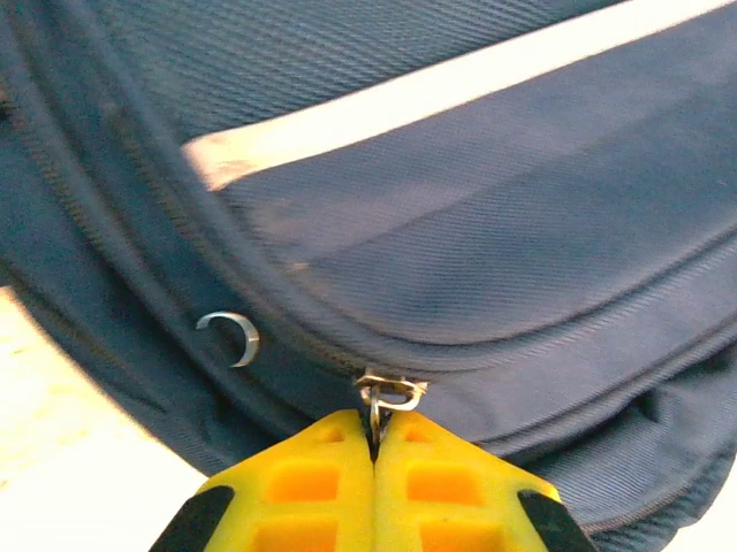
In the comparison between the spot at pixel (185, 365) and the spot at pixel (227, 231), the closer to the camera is the spot at pixel (227, 231).
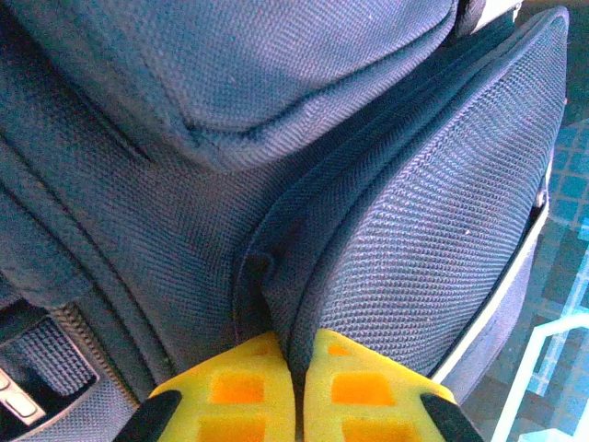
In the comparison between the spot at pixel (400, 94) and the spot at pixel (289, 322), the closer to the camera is the spot at pixel (289, 322).
